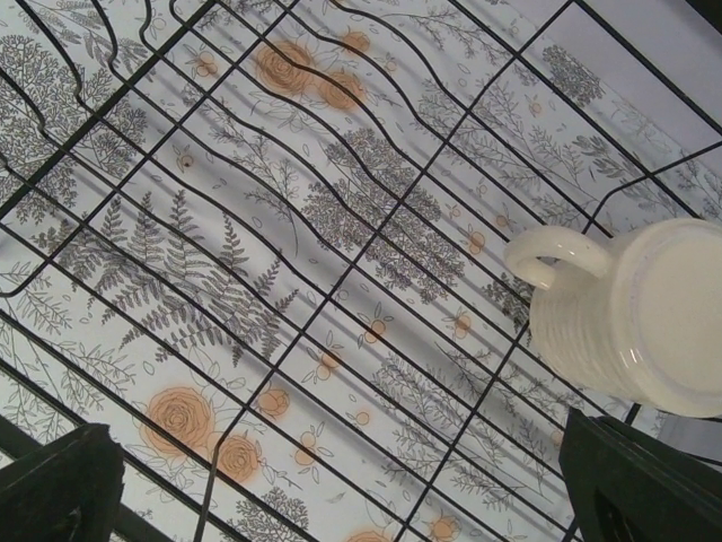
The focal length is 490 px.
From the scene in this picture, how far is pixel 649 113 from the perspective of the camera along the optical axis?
1.307 feet

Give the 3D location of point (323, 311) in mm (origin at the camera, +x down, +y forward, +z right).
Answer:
(26, 312, -25)

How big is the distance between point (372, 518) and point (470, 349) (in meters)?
0.127

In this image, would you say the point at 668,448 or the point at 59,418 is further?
the point at 59,418

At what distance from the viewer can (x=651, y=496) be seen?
7.4 cm

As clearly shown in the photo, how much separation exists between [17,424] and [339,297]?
0.198 metres

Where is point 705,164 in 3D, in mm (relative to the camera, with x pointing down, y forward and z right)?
(-88, 409, 284)

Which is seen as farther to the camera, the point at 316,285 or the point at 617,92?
the point at 617,92

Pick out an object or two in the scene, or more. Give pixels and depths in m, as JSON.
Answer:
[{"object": "cream mug", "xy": [668, 315], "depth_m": 0.244}]

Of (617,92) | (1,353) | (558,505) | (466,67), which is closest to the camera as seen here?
(1,353)

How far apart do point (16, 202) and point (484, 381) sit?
0.304 metres

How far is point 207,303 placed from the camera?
0.967 feet

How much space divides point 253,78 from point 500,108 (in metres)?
0.184

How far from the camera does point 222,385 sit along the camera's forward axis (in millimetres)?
290

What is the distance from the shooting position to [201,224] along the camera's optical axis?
300 mm

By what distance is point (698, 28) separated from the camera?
12.68 inches

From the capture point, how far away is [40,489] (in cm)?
7.0

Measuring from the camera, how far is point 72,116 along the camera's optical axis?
28.9 cm
